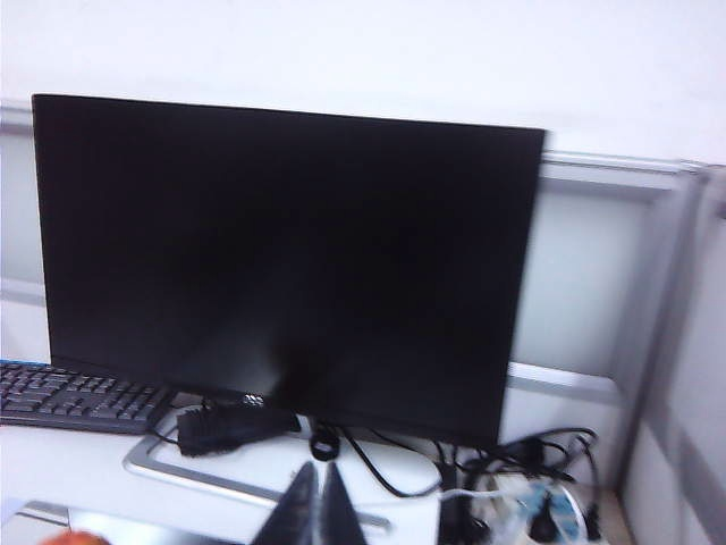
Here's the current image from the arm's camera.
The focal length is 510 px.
1. Suppose you trimmed away the right half of the picture. Would most of the dark keyboard at (47, 396) remain?
[A] yes
[B] no
A
2. If this photo were printed and then turned round through a half circle, which side would the dark keyboard at (47, 396) be on, right or left?
[A] right
[B] left
A
